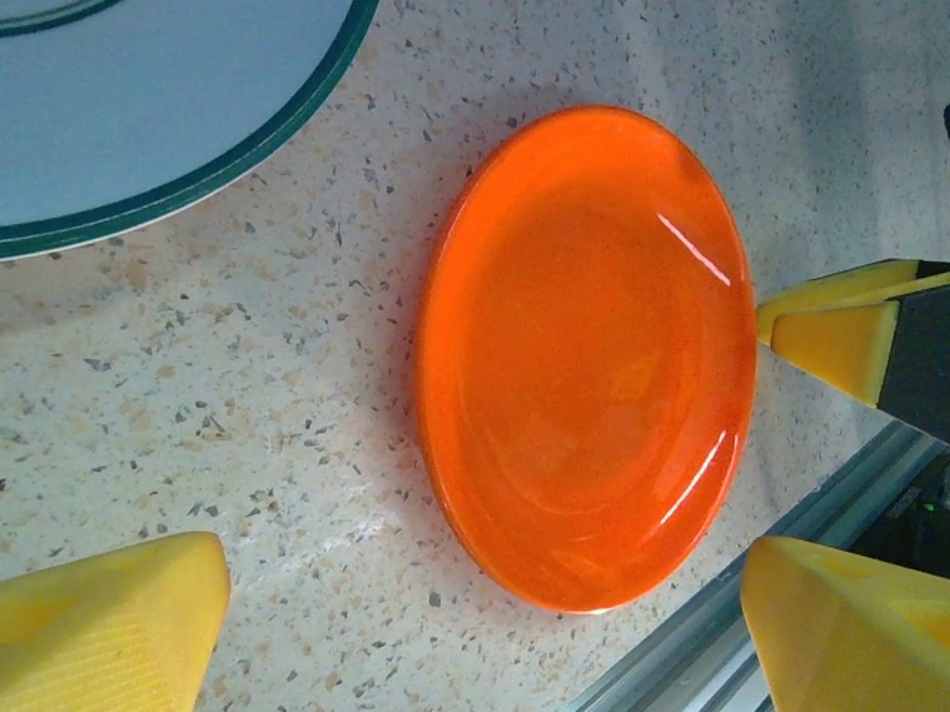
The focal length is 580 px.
In this picture, the teal-lined plate located at (140, 104) is positioned, with respect to the orange plate located at (588, 330), to the left.
Toward the orange plate located at (588, 330), the teal-lined plate located at (140, 104) must move in the image in this vertical direction: down.
the orange plate located at (588, 330) is the destination; in depth from the camera, the teal-lined plate located at (140, 104) goes farther
